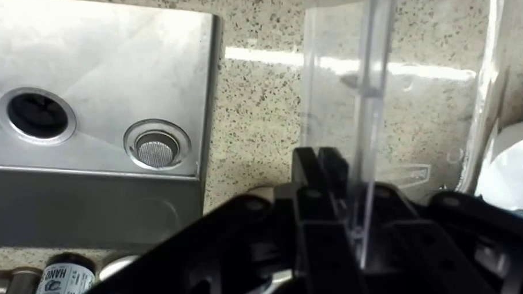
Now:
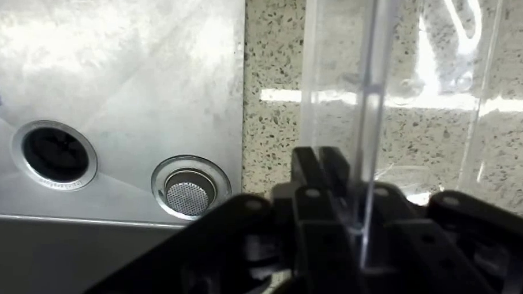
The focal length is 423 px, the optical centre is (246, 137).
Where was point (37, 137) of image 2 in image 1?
[18, 99]
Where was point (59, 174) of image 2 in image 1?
[38, 130]
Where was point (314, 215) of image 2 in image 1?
on the gripper
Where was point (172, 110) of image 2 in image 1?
[144, 83]
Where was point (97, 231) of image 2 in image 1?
[74, 179]
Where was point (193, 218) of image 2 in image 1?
[158, 169]
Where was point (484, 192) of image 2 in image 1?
[377, 160]
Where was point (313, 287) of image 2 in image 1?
on the gripper
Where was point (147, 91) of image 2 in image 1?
[124, 67]
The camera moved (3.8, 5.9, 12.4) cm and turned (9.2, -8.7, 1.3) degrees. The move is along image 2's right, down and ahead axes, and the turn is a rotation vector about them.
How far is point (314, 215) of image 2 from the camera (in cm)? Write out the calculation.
Match in image 1: it moves with the camera, so can't triangulate
Depth by eye ≈ 11.5 cm
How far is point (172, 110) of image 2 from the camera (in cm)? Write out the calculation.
Match in image 1: (144, 83)
Lens distortion: small
With the camera's turn undone = (144, 83) rotated by (-9.2, 8.7, -1.3) degrees = (210, 153)
Disparity in y = 153 - 110 = 43 px
Pixels from centre = 153 - 137 = 16 px
Depth = (focal length × move down - pixels from centre × move ahead) / disparity = (423 × 5.9 - 16 × 12.4) / 43 = (2495.7 - 198.4) / 43 = 2297.3 / 43 = 53.4 cm
